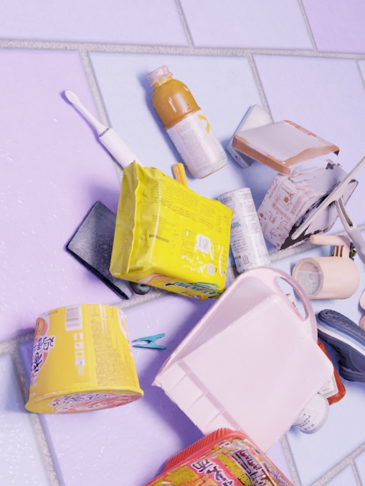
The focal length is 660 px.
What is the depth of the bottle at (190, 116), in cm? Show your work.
Edge pixels: (155, 69), (213, 173)
Real span ≈ 19.5 cm
Span in the image = sqrt((213 - 155)^2 + (173 - 69)^2) = 119 px
Depth = focal length * real span / span in the image = 660 * 19.5 / 119 = 108.2 cm
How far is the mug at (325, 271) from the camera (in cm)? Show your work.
Edge pixels: (291, 271), (359, 271)
Real span ≈ 12.5 cm
Span in the image = 359 - 291 = 68 px
Depth = focal length * real span / span in the image = 660 * 12.5 / 68 = 121.3 cm
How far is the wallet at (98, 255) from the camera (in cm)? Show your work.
Edge pixels: (69, 240), (133, 295)
Real span ≈ 12.2 cm
Span in the image = sqrt((133 - 69)^2 + (295 - 240)^2) = 84 px
Depth = focal length * real span / span in the image = 660 * 12.2 / 84 = 95.9 cm
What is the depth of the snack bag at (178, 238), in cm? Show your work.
Edge pixels: (159, 169), (142, 284)
Real span ≈ 16.9 cm
Span in the image = sqrt((159 - 142)^2 + (284 - 169)^2) = 116 px
Depth = focal length * real span / span in the image = 660 * 16.9 / 116 = 96.2 cm
